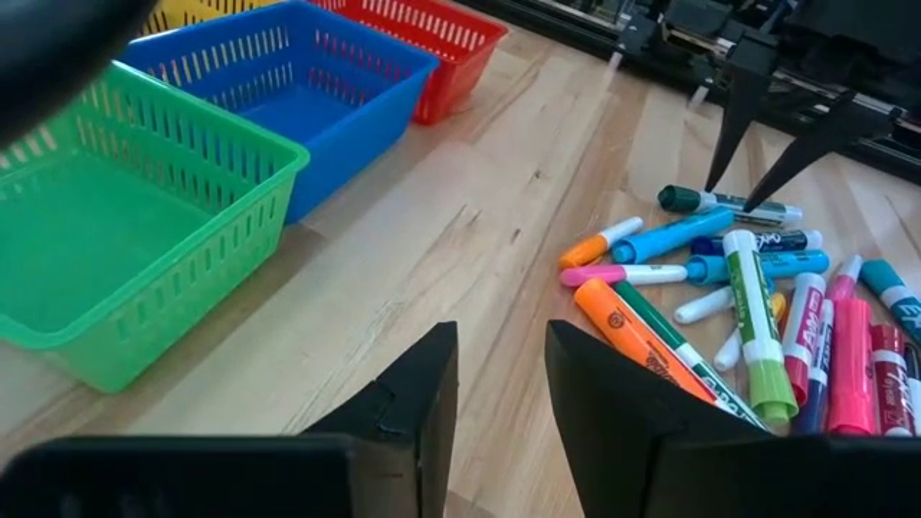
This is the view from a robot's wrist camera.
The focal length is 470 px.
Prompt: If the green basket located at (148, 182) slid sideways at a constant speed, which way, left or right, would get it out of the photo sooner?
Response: left

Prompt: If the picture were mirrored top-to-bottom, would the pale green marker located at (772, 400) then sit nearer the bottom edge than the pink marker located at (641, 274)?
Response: no

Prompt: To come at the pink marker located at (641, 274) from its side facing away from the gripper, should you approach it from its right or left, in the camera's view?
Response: right

